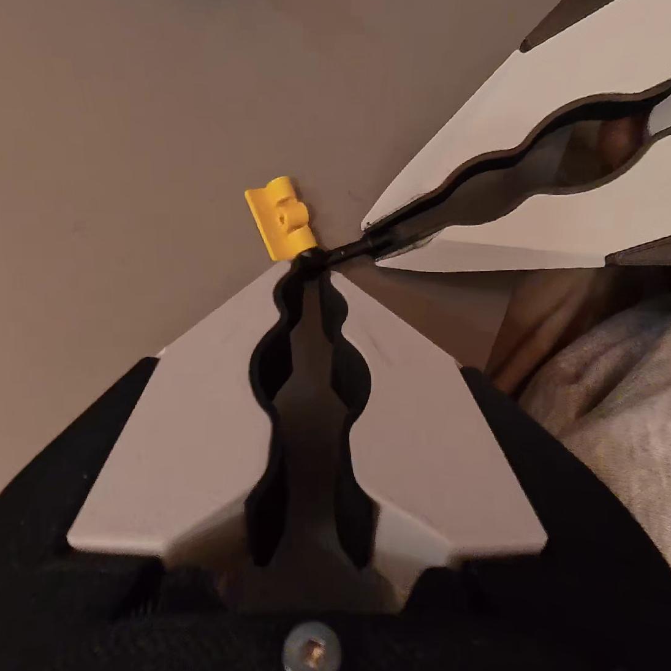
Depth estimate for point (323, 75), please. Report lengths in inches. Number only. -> 6.7
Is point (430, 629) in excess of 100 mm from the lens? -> no
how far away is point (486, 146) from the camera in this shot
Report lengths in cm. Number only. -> 13.6
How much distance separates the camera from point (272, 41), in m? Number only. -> 0.166
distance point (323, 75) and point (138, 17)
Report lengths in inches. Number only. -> 2.4
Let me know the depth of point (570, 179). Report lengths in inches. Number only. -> 8.2
